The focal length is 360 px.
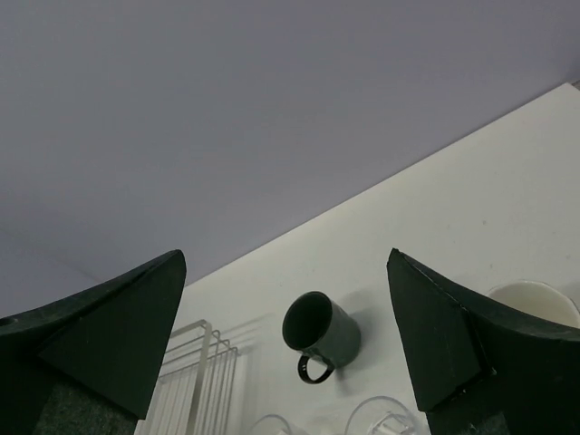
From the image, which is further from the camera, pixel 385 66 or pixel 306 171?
pixel 306 171

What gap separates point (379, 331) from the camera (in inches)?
20.53

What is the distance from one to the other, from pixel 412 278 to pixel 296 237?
670 millimetres

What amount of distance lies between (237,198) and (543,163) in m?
0.551

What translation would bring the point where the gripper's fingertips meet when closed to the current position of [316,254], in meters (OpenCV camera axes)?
(0.044, 0.058, 0.562)

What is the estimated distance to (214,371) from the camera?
694 mm

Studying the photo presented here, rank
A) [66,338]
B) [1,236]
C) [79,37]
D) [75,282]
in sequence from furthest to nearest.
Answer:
[75,282]
[1,236]
[79,37]
[66,338]

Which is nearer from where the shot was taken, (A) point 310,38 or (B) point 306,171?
(A) point 310,38

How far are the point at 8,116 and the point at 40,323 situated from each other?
75.1cm

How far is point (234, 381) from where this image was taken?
644mm

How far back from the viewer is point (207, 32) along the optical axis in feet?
1.753

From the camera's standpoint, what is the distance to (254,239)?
86.0 cm

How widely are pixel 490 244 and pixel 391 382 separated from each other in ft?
0.768

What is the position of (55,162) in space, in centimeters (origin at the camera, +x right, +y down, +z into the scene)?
(-48.1, -10.6, 70.2)

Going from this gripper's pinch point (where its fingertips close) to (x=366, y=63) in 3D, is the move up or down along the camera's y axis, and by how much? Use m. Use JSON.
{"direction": "up", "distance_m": 0.262}

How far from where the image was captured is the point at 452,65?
1.874 feet

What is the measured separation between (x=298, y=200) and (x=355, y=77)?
28.7cm

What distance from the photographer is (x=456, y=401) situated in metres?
0.085

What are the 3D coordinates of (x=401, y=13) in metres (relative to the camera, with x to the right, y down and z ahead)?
(0.154, -0.297, 0.518)

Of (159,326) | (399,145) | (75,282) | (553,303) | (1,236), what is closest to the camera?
(159,326)

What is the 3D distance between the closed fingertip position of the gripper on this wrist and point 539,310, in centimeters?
28.7

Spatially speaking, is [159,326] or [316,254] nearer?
[159,326]

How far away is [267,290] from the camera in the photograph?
74.0 centimetres

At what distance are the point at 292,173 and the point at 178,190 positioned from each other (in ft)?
0.803

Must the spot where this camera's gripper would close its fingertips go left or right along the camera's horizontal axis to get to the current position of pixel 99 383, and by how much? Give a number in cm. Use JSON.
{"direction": "left", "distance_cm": 4.4}

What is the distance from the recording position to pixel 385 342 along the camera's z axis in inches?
19.89

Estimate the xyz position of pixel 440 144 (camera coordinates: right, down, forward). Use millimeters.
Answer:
(272, -135, 673)
